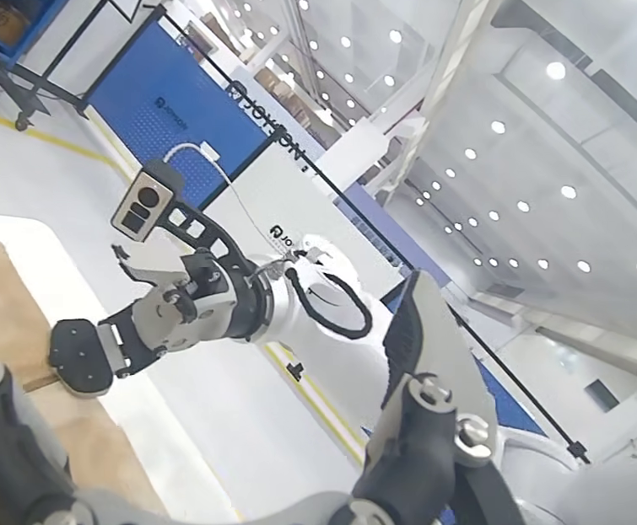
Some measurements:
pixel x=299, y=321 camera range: 35 centimetres
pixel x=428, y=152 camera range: 642 centimetres
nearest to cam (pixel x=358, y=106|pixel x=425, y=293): pixel x=425, y=293
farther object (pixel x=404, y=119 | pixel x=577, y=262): pixel x=577, y=262
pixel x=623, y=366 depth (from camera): 531 centimetres
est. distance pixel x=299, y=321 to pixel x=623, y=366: 614 centimetres
